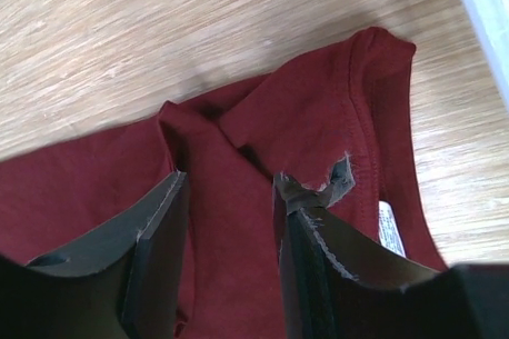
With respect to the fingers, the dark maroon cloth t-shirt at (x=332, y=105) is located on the right.
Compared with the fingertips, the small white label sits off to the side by 3.2 inches right.
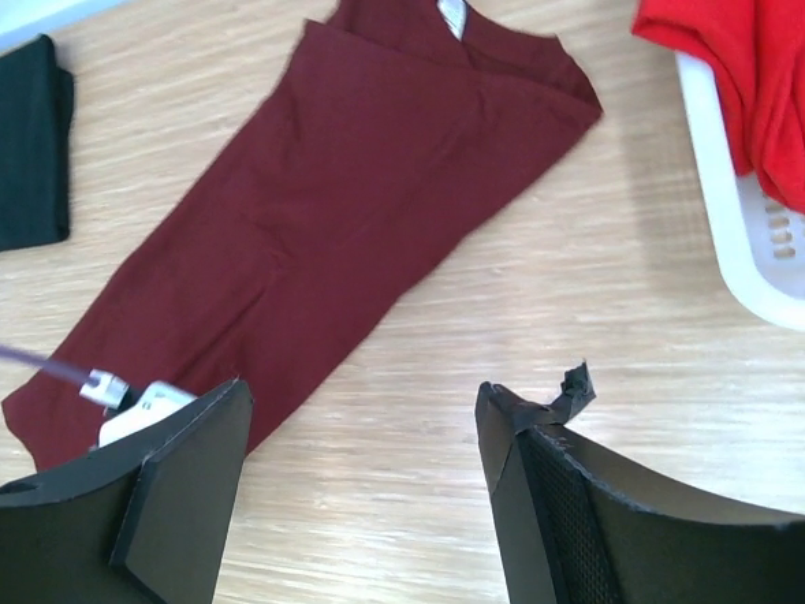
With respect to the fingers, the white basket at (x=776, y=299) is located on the right.
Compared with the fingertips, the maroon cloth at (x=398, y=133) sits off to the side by 0.9 inches right.
